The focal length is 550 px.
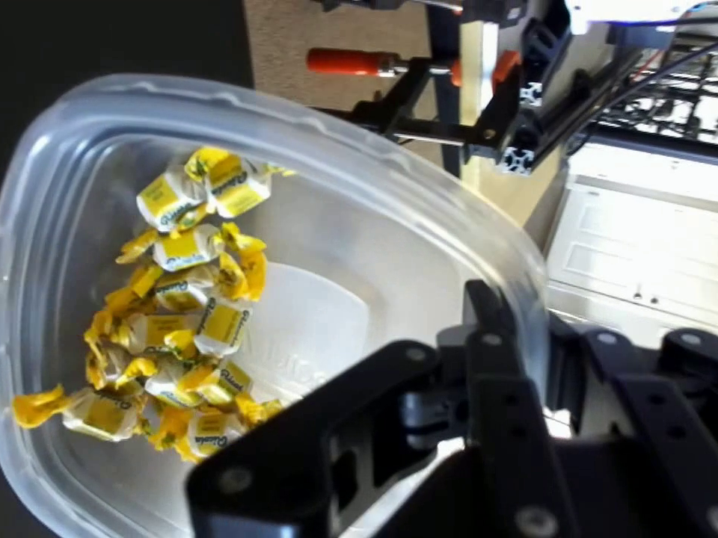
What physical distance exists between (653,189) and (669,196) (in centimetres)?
12.3

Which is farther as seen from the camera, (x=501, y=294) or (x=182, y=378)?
(x=182, y=378)

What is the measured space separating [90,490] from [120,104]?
0.147 m

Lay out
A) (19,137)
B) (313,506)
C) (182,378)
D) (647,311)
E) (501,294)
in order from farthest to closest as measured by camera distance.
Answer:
(647,311)
(19,137)
(182,378)
(501,294)
(313,506)

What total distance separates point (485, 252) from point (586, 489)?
3.03 inches

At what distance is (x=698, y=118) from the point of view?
291.9 centimetres

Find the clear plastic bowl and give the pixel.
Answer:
[309, 313]

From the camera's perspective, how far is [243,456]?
9.2cm

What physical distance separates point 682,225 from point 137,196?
4459 millimetres

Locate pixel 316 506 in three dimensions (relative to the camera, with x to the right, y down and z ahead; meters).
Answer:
(-0.007, 0.038, 0.088)

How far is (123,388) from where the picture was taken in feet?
0.695

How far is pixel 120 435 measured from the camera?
0.210 meters

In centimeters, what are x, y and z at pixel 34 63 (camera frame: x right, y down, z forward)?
(-14.2, -9.1, 25.5)

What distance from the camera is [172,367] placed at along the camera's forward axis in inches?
8.16

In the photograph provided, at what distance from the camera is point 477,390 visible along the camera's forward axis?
100 millimetres

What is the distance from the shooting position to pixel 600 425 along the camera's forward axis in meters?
0.093

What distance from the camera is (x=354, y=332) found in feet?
0.702
